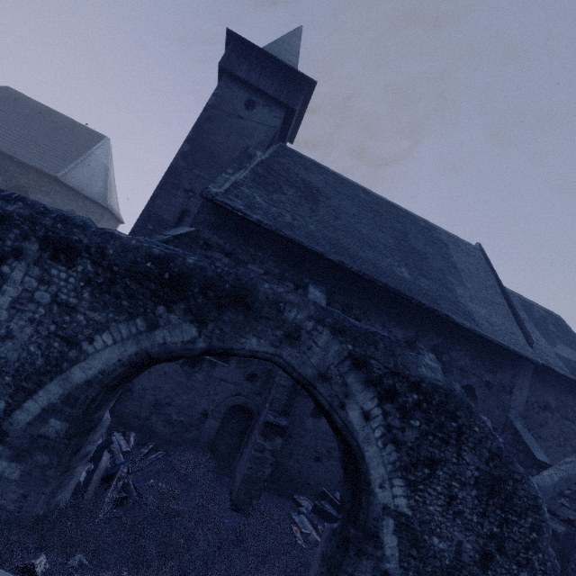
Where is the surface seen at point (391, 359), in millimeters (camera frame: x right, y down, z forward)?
(1791, 1232, 4961)

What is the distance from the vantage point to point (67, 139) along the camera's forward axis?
709 inches

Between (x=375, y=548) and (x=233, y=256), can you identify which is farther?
(x=233, y=256)

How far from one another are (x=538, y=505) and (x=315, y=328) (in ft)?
15.8

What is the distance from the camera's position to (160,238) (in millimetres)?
7980

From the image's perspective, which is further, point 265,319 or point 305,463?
point 305,463

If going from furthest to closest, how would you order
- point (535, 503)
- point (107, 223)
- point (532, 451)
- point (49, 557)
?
point (107, 223), point (532, 451), point (535, 503), point (49, 557)

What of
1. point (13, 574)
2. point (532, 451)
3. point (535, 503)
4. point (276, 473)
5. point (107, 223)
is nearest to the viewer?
point (13, 574)

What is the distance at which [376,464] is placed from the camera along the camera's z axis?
466 centimetres

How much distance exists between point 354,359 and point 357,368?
0.54 feet

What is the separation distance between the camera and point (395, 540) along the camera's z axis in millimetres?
4527

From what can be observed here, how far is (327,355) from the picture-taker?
15.8ft

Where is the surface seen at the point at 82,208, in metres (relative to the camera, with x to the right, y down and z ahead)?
(-12.17, -4.71, 17.05)

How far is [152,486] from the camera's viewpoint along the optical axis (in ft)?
19.8

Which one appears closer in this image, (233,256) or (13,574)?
(13,574)

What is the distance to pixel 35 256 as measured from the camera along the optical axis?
4.48 metres

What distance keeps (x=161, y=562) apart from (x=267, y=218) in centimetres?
826

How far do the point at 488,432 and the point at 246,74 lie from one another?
15.1 m

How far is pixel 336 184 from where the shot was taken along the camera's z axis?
14.0m

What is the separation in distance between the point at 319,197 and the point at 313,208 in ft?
3.72

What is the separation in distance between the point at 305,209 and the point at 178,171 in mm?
5355

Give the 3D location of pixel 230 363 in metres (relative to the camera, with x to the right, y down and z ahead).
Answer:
(-1.72, 2.26, 8.66)

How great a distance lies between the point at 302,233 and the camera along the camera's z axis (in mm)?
9875
